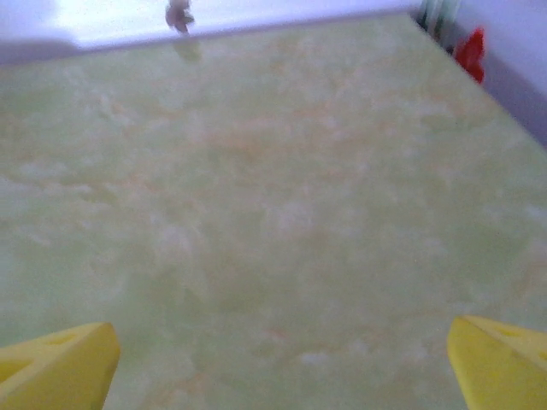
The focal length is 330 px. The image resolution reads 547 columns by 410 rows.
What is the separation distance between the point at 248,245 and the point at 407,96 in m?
0.20

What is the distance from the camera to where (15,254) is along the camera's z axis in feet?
0.70

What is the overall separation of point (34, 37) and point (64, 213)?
27.1cm

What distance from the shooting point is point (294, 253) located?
0.671ft

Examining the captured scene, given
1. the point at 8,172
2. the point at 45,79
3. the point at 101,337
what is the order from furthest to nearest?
the point at 45,79 > the point at 8,172 > the point at 101,337

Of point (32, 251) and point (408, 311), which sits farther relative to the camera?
point (32, 251)

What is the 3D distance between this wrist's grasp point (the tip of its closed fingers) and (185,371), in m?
0.10

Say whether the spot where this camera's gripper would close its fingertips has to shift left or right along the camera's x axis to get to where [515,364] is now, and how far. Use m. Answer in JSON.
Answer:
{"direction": "right", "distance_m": 0.048}

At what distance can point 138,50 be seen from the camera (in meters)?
0.37

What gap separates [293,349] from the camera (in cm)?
16.9

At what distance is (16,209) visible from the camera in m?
0.24

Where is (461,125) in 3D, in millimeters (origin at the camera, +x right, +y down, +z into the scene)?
(153, -66, 272)

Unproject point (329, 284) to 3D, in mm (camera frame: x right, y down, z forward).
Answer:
(31, 45, 191)

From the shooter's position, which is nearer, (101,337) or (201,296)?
(101,337)

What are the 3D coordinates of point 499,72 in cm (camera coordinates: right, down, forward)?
(23.9, -14.3, 35.2)

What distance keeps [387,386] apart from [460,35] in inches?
16.42

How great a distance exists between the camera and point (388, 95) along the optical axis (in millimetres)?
302

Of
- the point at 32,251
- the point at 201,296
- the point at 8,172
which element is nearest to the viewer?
the point at 201,296

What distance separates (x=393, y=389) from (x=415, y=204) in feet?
0.38

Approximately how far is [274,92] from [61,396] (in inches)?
11.23

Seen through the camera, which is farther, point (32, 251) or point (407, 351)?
point (32, 251)

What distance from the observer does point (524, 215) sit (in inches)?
8.41

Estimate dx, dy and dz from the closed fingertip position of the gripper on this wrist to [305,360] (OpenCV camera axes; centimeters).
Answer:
(1.3, 4.1, 7.3)

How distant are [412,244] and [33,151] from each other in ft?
0.99

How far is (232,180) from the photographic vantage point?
0.24 metres

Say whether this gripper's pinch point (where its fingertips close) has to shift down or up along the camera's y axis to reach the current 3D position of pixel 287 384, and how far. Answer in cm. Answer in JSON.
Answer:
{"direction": "down", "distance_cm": 5.0}

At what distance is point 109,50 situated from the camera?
15.11 inches
